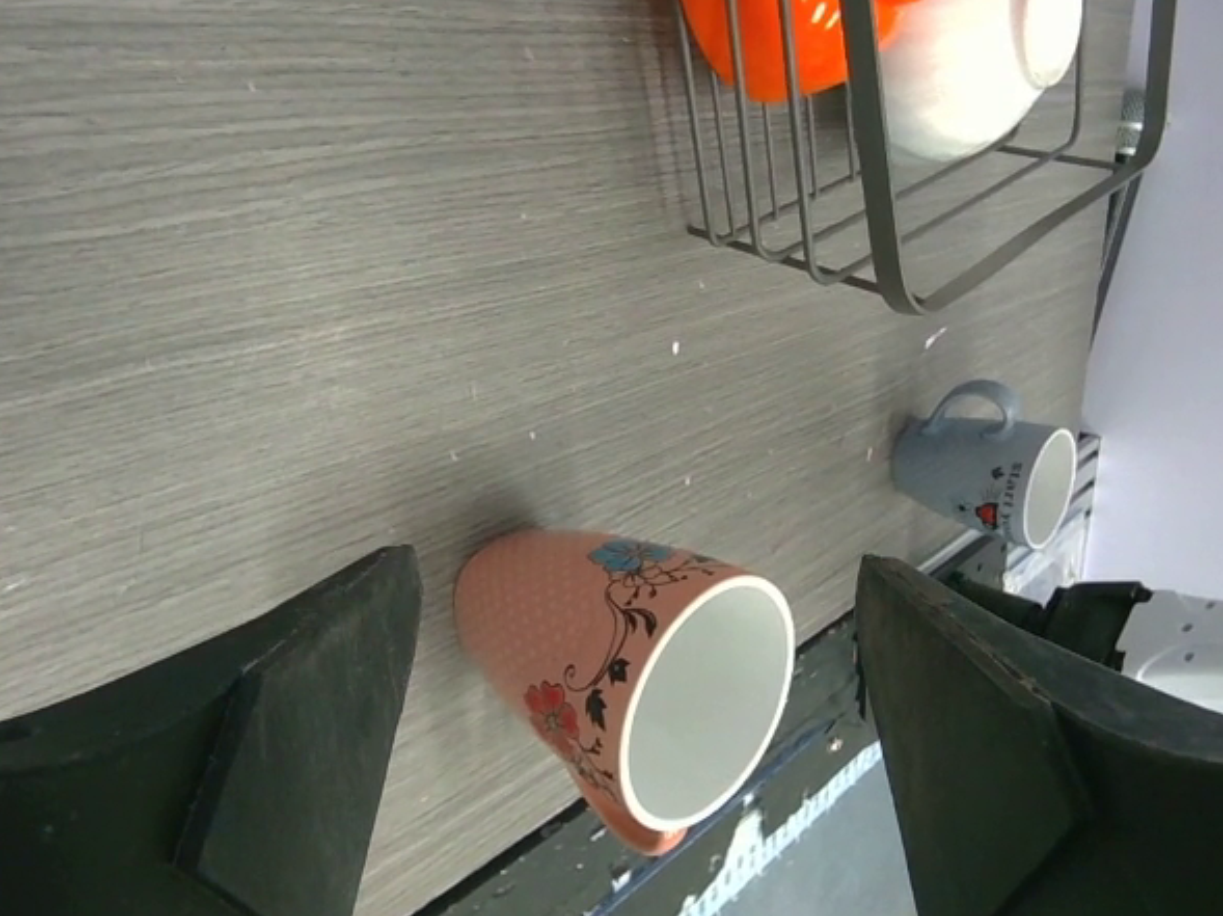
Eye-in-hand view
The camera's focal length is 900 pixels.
Q1. Would a person facing the camera need to reach to their right to get the dish rack at (873, 202)?
A1. No

Q2. If I poke the white bowl at (983, 46) on its right side, will it slide toward the centre of the photo?
A2. Yes

